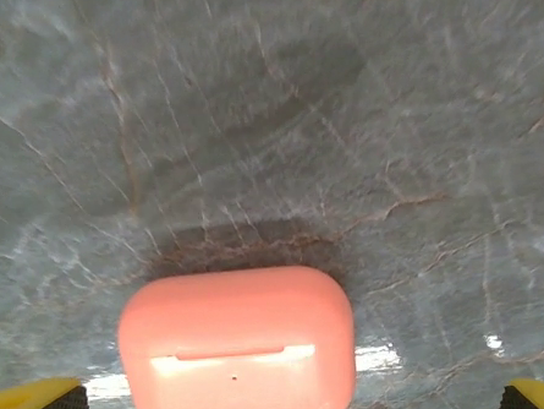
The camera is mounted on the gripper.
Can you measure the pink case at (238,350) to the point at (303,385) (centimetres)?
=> Approximately 1.8 centimetres.
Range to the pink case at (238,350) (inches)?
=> The pink case at (238,350) sits about 4.5 inches away.
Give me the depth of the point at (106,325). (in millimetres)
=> Maybe 137 millimetres.
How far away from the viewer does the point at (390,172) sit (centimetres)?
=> 12.2 centimetres from the camera.
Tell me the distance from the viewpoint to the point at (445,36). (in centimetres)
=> The point at (445,36) sits about 11.3 centimetres away.
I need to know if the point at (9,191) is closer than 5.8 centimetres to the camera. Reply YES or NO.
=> NO.
